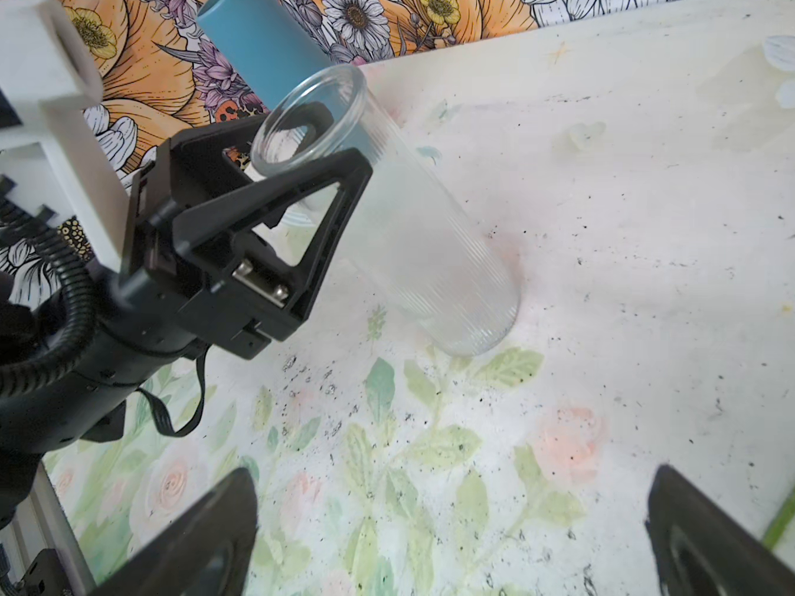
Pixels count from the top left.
Query: The blue tube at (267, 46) is not as close as the pink bloom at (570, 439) to which side edge of the photo, right or left?
Result: right
Query: For an arm entering from the left edge of the camera's view, which of the pink bloom or the blue tube is first in line?
Result: the blue tube
Query: If the blue tube and the pink bloom swapped places, would the blue tube end up farther from the camera than it is now?
Result: no
Query: A robot ignoring depth compares the image sizes of the blue tube and the pink bloom. Would it overestimate or underestimate the true size of the pink bloom relative to the blue tube?
Result: overestimate
